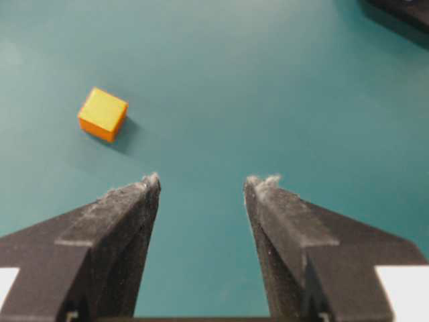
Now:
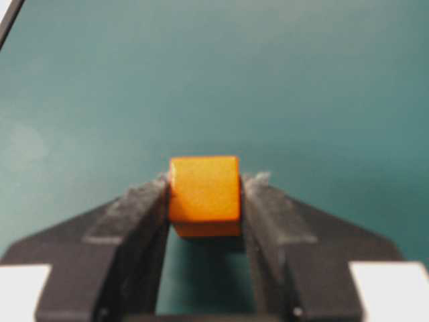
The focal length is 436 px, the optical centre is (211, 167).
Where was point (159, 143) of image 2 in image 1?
[76, 68]
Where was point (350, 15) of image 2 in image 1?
[207, 28]
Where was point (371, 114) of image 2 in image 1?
[198, 89]
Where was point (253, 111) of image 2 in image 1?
[136, 66]
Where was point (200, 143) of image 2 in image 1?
[100, 75]
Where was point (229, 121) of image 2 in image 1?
[121, 68]
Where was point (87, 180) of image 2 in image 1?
[25, 77]
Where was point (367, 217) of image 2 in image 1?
[179, 141]
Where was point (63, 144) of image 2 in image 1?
[13, 49]
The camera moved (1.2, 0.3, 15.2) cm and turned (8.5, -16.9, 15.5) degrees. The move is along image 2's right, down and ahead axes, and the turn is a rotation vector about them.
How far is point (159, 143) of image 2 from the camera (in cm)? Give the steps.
Match in image 1: (76, 68)
Lens distortion: small
Corrected for the turn = (76, 68) rotated by (-8.5, 16.9, -15.5) degrees = (197, 157)
Parallax in x = 197 - 159 = 38 px
Pixels from centre = 197 - 211 = -14 px
Depth = (focal length * move right - pixels from centre * move ahead) / parallax = (436 * 1.2 - (-14) * 15.2) / 38 = (523.2 - (-212.8)) / 38 = 736 / 38 = 19.4 cm
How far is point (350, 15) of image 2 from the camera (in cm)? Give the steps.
Match in image 1: (207, 28)
Lens distortion: small
Corrected for the turn = (207, 28) rotated by (-8.5, 16.9, -15.5) degrees = (307, 82)
Parallax in y = 82 - 15 = 67 px
Pixels from centre = 82 - 167 = -85 px
Depth = (focal length * move down - pixels from centre * move ahead) / parallax = (436 * 0.3 - (-85) * 15.2) / 67 = (130.8 - (-1292)) / 67 = 1422.8 / 67 = 21.2 cm
